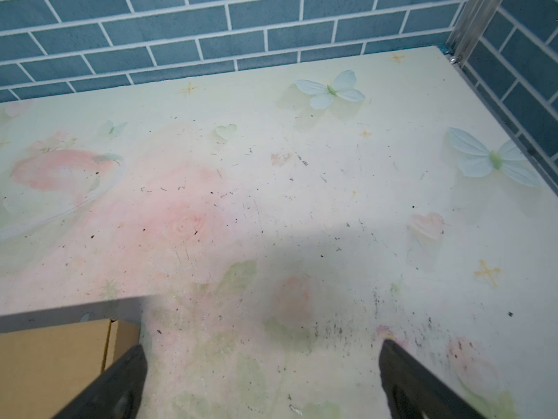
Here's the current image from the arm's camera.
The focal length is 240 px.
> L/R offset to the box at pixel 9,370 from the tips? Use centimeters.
left by 20.7 centimeters
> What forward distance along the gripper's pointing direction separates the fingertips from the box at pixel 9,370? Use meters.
0.063 meters
